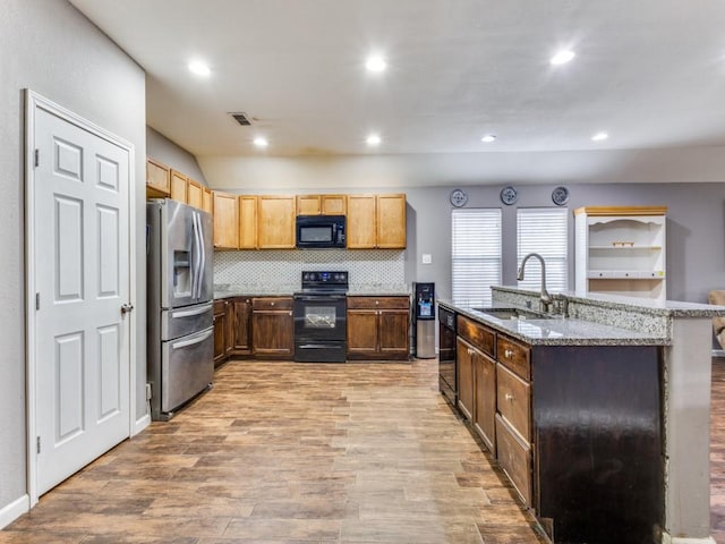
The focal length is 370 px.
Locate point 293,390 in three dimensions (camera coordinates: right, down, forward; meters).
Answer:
(-0.70, 1.20, 3.80)

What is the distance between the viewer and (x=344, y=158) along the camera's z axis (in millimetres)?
5109

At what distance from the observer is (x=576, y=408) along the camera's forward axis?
1672 millimetres

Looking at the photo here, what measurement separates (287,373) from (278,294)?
1131 mm

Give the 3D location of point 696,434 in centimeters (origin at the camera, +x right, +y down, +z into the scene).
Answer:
(141, 69, 158)

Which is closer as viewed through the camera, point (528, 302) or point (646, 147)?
point (528, 302)

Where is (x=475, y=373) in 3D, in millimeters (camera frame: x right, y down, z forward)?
(775, 697, 2574)

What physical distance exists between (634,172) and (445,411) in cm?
451

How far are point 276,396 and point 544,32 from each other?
362 centimetres

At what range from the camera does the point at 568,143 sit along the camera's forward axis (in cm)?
462

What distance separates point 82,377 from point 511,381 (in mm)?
2482

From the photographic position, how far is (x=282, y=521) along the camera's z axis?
1.81 meters

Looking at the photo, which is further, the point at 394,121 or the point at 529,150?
the point at 529,150

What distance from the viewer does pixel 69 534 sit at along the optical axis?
1.72 meters

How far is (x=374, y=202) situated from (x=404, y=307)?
1.53 m

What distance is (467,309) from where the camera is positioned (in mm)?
2861

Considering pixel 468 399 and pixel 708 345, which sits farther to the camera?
pixel 468 399

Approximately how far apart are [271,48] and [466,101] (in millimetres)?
1804

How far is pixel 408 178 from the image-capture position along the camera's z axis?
213 inches

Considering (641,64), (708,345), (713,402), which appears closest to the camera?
(708,345)

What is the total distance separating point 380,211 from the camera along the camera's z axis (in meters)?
5.25

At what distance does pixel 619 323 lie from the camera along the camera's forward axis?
1.90m

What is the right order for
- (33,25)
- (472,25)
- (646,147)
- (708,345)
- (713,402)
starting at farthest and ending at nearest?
(646,147)
(713,402)
(472,25)
(33,25)
(708,345)
